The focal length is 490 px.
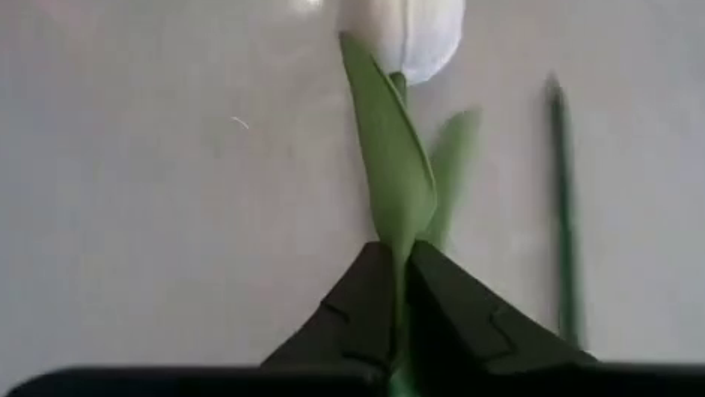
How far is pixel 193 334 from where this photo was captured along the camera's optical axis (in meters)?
0.12

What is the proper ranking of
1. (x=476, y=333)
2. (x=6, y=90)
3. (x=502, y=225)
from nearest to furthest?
(x=476, y=333), (x=502, y=225), (x=6, y=90)

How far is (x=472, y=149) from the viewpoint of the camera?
13.8 cm

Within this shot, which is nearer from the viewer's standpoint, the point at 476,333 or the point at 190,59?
the point at 476,333

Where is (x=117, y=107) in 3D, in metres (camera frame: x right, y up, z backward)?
(-0.074, 0.029, -0.150)

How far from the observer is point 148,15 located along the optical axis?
16.5cm

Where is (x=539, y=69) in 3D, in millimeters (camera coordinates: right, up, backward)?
(57, 39, -148)

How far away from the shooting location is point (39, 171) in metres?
0.14

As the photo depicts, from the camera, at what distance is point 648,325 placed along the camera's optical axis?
0.12 m

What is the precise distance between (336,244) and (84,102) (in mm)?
94

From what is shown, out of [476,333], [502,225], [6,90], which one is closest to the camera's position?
[476,333]

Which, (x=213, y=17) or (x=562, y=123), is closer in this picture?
(x=562, y=123)

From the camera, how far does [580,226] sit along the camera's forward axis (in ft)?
0.42

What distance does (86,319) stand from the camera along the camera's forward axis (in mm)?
123

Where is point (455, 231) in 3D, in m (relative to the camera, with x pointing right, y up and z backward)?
(0.027, -0.009, -0.128)

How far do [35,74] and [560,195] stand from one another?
0.17 meters

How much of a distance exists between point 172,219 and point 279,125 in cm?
4.1

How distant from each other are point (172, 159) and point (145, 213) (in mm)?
18

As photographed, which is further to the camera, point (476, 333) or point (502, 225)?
point (502, 225)

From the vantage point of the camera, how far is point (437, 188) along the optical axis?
134mm

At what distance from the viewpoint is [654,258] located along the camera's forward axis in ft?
0.41

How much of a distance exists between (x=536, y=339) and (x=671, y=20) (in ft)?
0.46

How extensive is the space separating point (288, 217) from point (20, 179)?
0.269ft
